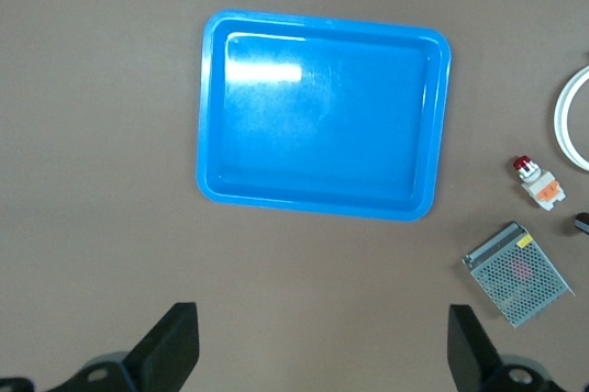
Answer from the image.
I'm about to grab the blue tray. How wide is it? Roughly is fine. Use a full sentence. The width across the blue tray works out to 13 inches.
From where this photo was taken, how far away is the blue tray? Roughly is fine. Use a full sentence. The scene depth at the blue tray is 24 inches.
